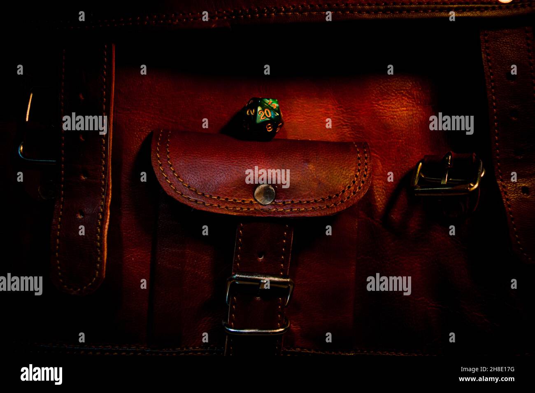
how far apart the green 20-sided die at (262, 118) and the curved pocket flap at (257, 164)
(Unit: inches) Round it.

1 in.

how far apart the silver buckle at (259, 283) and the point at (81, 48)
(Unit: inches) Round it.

6 in.

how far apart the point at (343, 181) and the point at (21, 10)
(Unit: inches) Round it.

7 in.

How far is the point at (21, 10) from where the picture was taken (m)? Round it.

0.18 m.

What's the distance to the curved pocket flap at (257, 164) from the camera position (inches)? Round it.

7 in.

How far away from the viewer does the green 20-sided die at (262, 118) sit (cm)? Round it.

18 cm.

